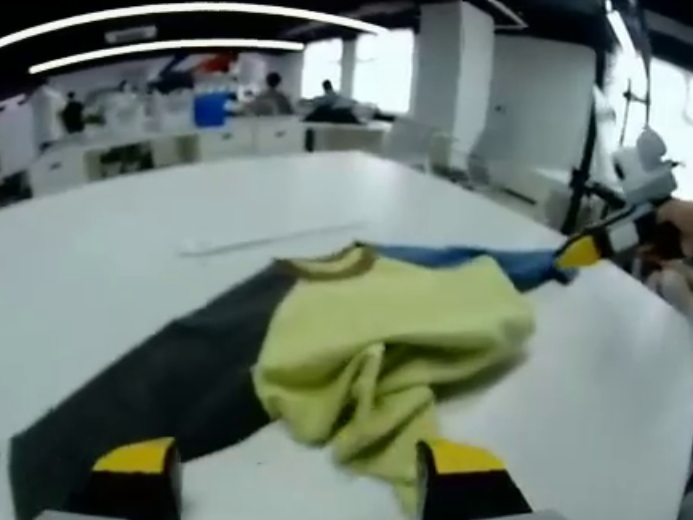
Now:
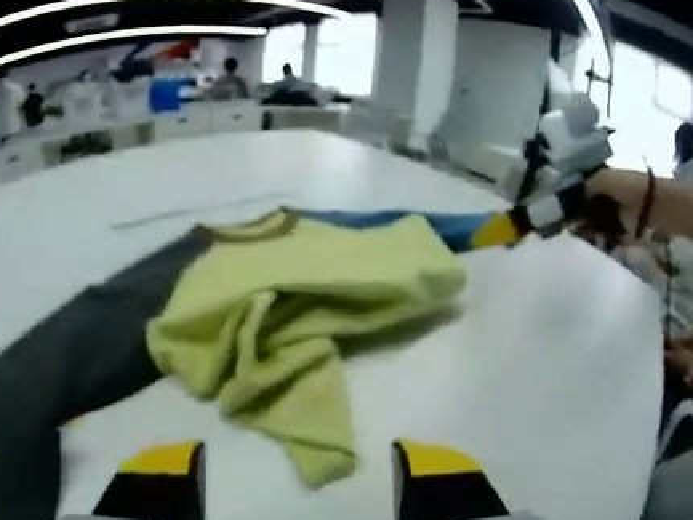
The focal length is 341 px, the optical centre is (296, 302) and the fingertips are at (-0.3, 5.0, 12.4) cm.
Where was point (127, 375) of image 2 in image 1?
[233, 419]
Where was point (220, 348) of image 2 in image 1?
[334, 397]
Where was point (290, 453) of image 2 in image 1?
[396, 493]
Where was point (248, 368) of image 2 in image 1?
[366, 419]
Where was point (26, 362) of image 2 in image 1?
[117, 400]
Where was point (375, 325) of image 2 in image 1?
[465, 372]
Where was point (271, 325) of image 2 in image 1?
[377, 374]
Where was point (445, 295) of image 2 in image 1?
[521, 340]
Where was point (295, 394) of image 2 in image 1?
[401, 440]
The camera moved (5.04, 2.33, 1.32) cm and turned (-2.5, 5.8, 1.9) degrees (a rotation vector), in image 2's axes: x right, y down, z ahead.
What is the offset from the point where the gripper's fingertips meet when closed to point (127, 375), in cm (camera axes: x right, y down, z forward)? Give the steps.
In image 1: (233, 419)
Lens distortion: too large to triangulate
Depth: about 20.1 cm
Right of the camera: about -11.1 cm
Down from the camera: about 4.8 cm
Offset = (right, down, depth) - fingertips = (-11.1, 4.8, 20.1) - (-0.3, 5.0, 12.4) = (-10.8, -0.2, 7.7) cm
If I closed now, would that point be between the fingertips? no
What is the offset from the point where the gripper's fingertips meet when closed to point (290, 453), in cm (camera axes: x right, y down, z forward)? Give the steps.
In image 1: (396, 493)
Lens distortion: too large to triangulate
Depth: about 16.8 cm
Right of the camera: about -0.3 cm
Down from the camera: about 8.0 cm
Offset = (right, down, depth) - fingertips = (-0.3, 8.0, 16.8) - (-0.3, 5.0, 12.4) = (0.0, 3.0, 4.4) cm
If I closed now, would that point be between the fingertips? no
